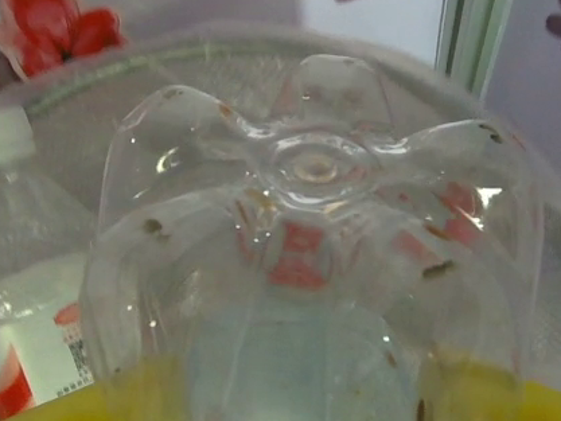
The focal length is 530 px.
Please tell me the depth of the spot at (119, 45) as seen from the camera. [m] 0.325
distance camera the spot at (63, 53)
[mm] 316
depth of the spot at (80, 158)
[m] 0.245
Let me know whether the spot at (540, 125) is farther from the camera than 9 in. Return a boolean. true
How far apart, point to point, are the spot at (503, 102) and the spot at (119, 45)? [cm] 31.1
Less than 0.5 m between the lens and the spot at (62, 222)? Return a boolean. true
